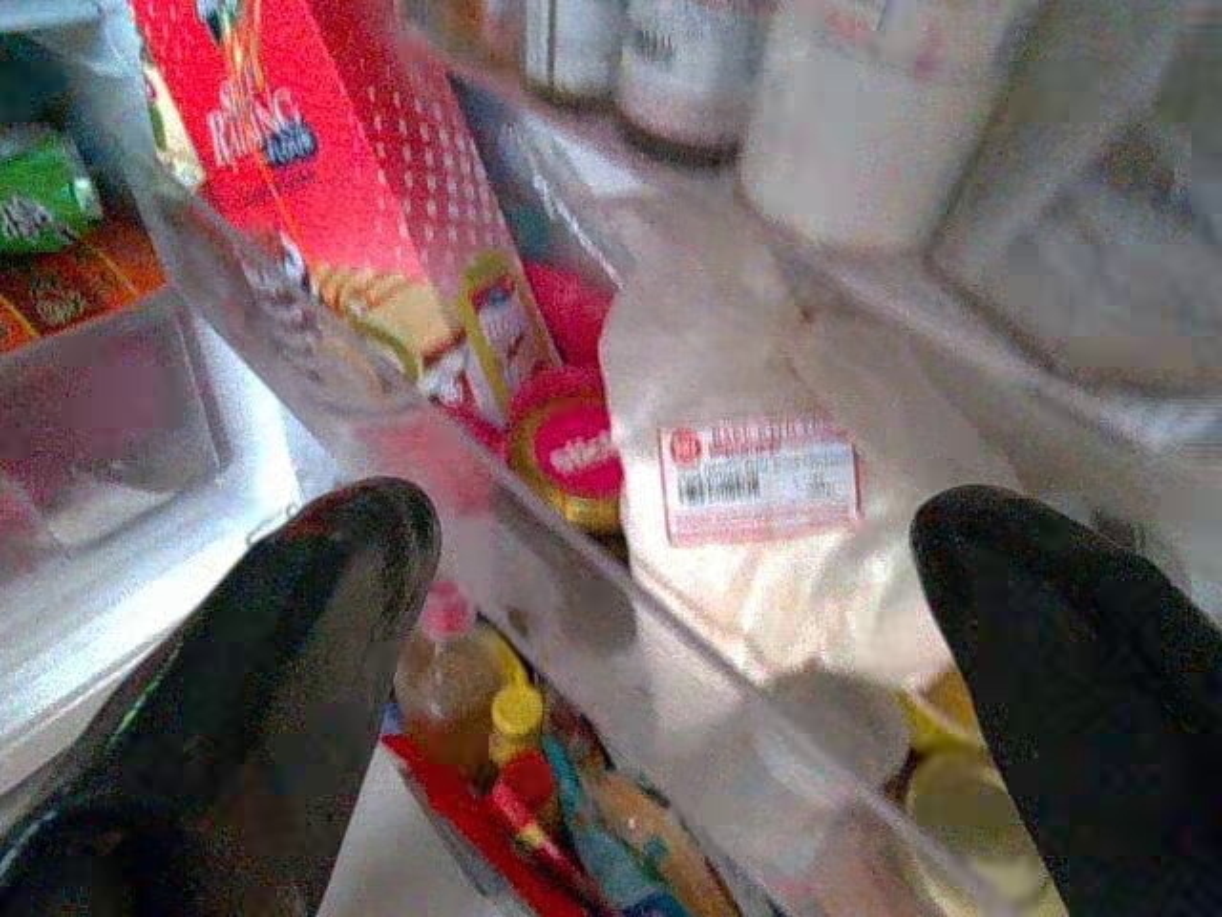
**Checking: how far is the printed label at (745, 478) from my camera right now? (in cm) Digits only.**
24.7

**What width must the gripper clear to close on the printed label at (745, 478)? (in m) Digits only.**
0.039

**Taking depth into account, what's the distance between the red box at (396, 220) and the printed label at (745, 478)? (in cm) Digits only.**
19.0

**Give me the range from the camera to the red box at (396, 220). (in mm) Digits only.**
329

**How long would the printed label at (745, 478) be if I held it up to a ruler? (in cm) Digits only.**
6.1

